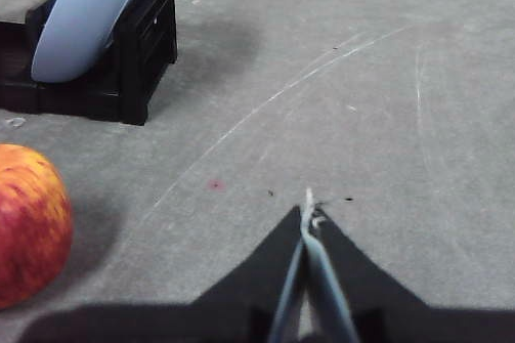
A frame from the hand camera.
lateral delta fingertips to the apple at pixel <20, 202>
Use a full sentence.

To line the gripper up with the apple at pixel <20, 202>, it needs to move 0.121 m left.

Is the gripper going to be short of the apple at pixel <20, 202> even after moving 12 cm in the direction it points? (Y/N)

N.

